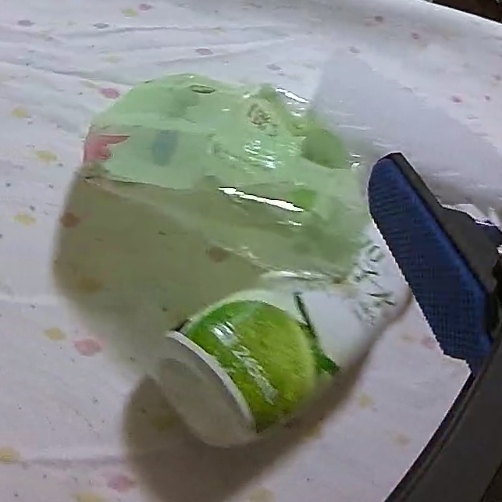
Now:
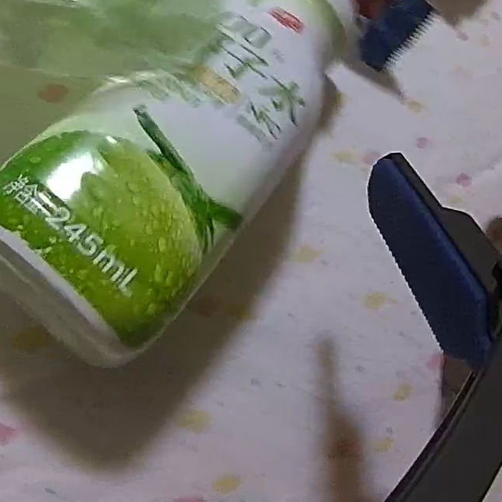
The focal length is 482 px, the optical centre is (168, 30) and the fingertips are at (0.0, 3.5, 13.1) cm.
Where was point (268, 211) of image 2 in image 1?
[348, 368]
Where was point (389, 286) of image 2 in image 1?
[414, 432]
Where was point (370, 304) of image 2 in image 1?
[398, 442]
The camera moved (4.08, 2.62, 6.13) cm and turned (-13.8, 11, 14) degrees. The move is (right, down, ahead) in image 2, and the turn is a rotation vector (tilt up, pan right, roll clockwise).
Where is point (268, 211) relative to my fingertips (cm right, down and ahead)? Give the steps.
In image 1: (348, 368)
Lens distortion: too large to triangulate
Estimated depth ≈ 15.5 cm
Right of the camera ≈ 3.5 cm
Down from the camera ≈ 6.2 cm
Offset = (right, down, depth) - fingertips = (3.5, 6.2, 15.5) - (0.0, 3.5, 13.1) = (3.5, 2.7, 2.4) cm
Between the fingers? no
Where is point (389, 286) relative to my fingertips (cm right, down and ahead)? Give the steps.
In image 1: (414, 432)
Lens distortion: too large to triangulate
Estimated depth ≈ 14.1 cm
Right of the camera ≈ 7.9 cm
Down from the camera ≈ 9.1 cm
Offset = (right, down, depth) - fingertips = (7.9, 9.1, 14.1) - (0.0, 3.5, 13.1) = (7.9, 5.6, 1.0) cm
Between the fingers? no
